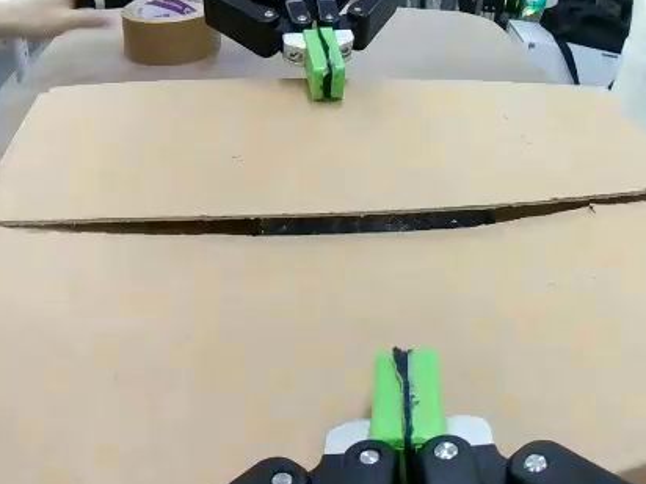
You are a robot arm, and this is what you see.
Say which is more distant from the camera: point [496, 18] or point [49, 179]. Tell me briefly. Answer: My answer is point [496, 18].
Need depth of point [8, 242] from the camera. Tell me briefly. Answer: The depth is 20.4cm.
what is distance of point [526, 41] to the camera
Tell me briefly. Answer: Somewhere near 182.9cm.
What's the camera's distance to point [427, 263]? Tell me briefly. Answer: Around 20.8cm.
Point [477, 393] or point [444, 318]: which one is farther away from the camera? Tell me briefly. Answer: Point [444, 318] lies farther out.
